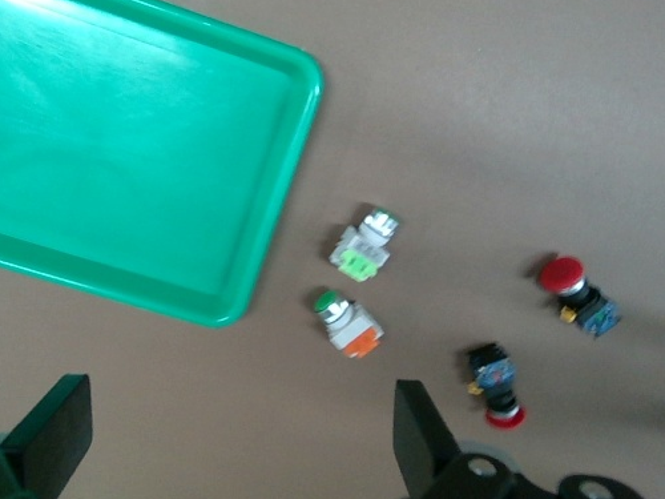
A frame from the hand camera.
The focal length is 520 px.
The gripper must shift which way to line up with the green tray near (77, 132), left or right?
left
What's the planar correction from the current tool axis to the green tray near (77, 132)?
left by 15.8 cm / up by 10.8 cm
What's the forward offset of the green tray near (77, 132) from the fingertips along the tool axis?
28.2 cm
